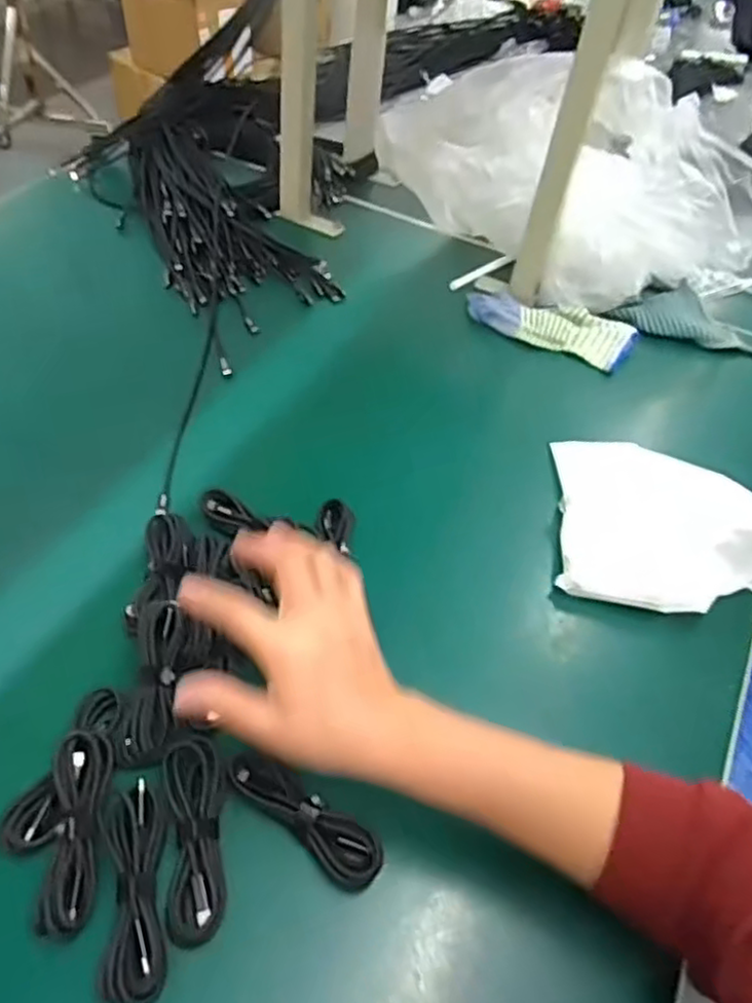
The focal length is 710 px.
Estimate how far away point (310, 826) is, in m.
0.432
